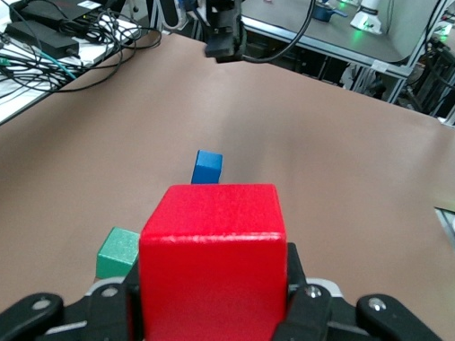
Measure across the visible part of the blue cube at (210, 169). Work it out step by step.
True size ~ 4.9 cm
Endpoints: (195, 166), (220, 172)
Size in pixels = sqrt((220 - 195)**2 + (172 - 166)**2) = 26 px
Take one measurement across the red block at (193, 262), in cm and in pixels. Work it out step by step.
True size ~ 4.6 cm
Endpoints: (139, 262), (285, 262)
Size in pixels = 285 - 139 = 146 px
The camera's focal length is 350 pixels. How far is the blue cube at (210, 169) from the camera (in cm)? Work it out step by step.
Distance from the camera = focal length * true size / size in pixels = 350 * 4.9 / 26 = 66.0 cm
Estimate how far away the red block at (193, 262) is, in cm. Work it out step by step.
Distance from the camera = focal length * true size / size in pixels = 350 * 4.6 / 146 = 11.0 cm
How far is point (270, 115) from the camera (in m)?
1.038
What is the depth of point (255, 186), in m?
0.147
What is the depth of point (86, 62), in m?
1.023
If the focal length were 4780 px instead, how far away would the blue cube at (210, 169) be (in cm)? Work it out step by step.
Distance from the camera = focal length * true size / size in pixels = 4780 * 4.9 / 26 = 900.8 cm
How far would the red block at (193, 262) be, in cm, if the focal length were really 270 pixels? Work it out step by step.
Distance from the camera = focal length * true size / size in pixels = 270 * 4.6 / 146 = 8.5 cm
